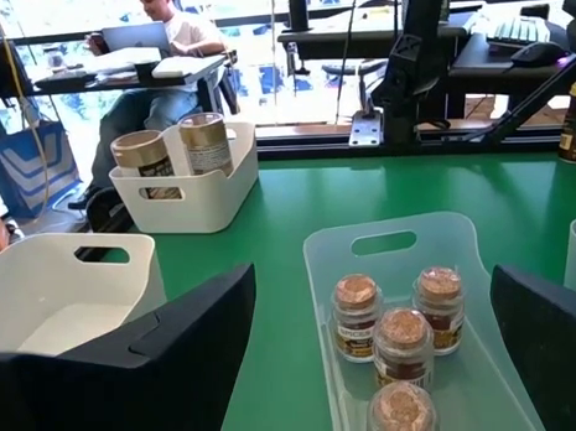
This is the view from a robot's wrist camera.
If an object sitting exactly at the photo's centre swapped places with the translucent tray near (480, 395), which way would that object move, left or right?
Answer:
Right.
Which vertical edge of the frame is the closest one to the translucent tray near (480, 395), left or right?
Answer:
Right.
